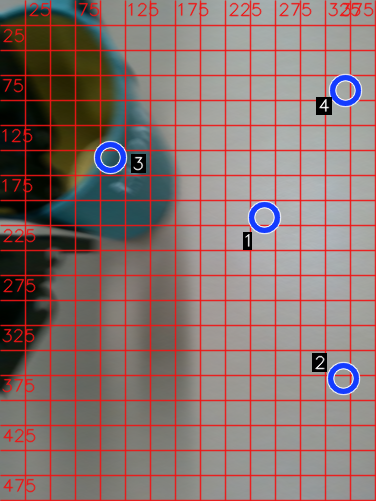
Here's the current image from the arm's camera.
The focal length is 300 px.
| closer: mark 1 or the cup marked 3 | The cup marked 3 |
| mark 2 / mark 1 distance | 0.10 meters |
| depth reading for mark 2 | 0.16 meters |
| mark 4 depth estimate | 0.18 meters |
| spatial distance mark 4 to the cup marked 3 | 0.16 meters |
